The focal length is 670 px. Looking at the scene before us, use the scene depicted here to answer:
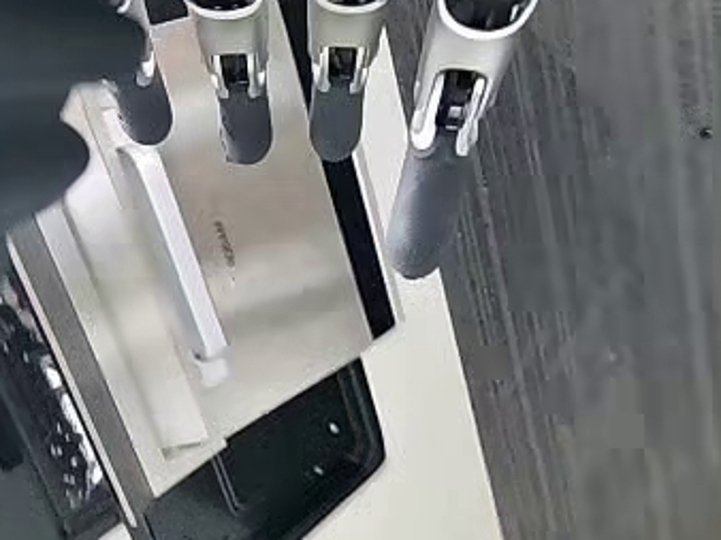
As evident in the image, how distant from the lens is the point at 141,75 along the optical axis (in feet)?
0.472

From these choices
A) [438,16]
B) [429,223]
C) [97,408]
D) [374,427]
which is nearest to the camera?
[438,16]

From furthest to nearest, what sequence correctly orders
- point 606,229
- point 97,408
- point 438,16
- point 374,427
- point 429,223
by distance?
1. point 606,229
2. point 374,427
3. point 97,408
4. point 429,223
5. point 438,16

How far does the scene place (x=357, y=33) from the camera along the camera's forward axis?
14.8 cm

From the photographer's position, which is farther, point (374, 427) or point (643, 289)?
point (643, 289)

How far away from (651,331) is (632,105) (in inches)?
10.50

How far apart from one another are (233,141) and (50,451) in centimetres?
53.2

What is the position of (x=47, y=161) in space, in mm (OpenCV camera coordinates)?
(-30, -11, 62)

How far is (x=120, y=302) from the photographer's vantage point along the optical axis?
1.322ft

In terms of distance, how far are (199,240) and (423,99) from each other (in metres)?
0.331

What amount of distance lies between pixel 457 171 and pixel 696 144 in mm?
649

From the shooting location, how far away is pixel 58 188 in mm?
64

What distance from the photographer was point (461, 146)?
0.442 feet

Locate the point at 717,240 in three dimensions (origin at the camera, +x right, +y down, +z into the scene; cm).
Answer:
(35.5, -3.1, 73.2)

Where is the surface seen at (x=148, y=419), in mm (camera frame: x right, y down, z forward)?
(-139, 98, 428)

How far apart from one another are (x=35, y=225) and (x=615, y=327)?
0.702m

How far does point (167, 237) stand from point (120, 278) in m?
0.040

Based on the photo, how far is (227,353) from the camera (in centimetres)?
46.7

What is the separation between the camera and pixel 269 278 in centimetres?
48.5

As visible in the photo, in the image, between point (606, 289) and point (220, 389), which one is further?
point (606, 289)

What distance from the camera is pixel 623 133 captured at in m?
0.745

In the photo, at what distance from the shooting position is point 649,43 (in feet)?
2.259

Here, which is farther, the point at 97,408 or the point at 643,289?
the point at 643,289
